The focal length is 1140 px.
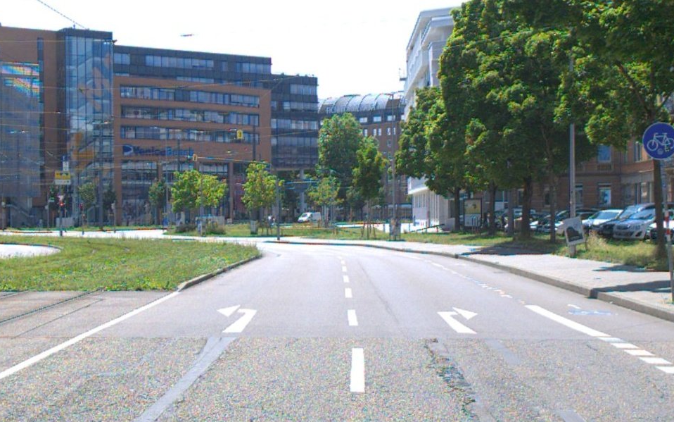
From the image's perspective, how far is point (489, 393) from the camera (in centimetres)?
977

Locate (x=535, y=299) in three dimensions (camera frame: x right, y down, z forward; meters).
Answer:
(3.89, 1.65, 22.34)

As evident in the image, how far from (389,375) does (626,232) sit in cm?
3966

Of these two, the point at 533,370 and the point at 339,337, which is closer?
the point at 533,370

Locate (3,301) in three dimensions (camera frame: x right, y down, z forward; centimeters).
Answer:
(-603, 156, 2040)

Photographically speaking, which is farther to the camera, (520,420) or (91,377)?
(91,377)

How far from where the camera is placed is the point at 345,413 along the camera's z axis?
8.64m

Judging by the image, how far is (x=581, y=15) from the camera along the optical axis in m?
26.5

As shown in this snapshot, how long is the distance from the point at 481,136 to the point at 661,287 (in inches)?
980

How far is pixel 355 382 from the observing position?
10.4 m

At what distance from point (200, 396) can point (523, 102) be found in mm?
37863

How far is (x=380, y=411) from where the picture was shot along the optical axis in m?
8.76

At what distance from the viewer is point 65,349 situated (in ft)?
41.8

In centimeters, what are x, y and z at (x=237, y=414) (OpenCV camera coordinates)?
(-76, 148, 864)

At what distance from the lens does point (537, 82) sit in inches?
1861

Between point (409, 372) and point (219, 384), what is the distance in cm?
193

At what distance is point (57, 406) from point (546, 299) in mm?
14777

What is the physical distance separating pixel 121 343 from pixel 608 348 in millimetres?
5695

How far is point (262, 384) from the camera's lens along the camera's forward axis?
398 inches

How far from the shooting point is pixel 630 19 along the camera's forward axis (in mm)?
24223

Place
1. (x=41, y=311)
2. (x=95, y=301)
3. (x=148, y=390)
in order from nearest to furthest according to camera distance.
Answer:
(x=148, y=390)
(x=41, y=311)
(x=95, y=301)

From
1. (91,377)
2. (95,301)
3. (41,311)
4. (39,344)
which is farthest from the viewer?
(95,301)

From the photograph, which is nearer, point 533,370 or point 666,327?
point 533,370
